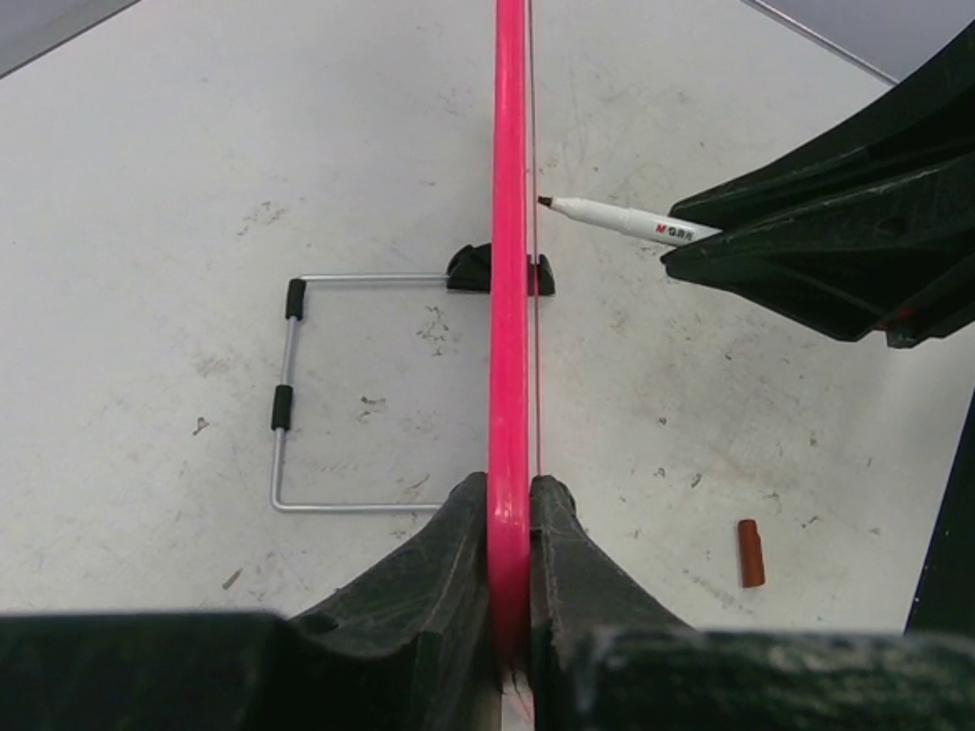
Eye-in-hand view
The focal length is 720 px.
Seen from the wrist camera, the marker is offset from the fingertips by 37mm to the right.
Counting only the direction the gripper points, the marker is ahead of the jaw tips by 134mm.
